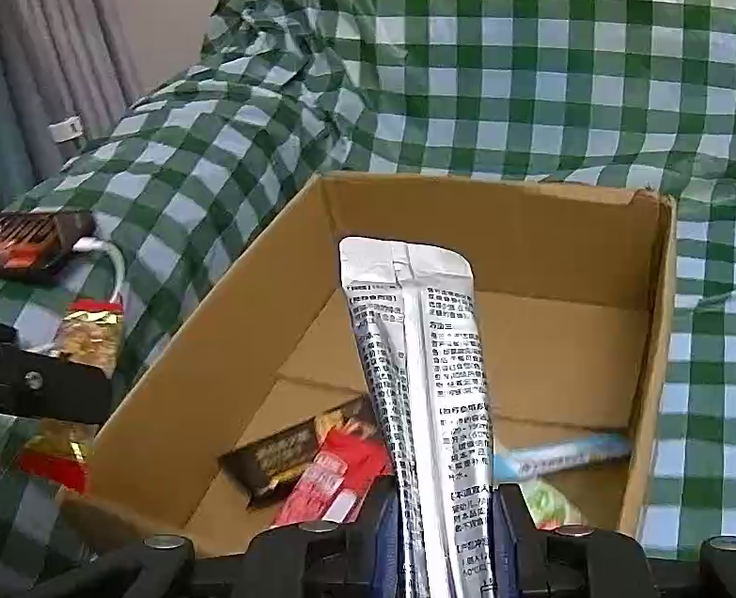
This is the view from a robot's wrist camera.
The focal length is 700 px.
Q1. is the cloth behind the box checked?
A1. yes, it's checked

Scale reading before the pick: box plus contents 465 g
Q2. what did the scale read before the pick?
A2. 465 g

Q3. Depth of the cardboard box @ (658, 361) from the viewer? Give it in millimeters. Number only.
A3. 338

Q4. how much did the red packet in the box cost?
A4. can't tell from the photo

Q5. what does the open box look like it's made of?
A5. It looks like plain brown cardboard.

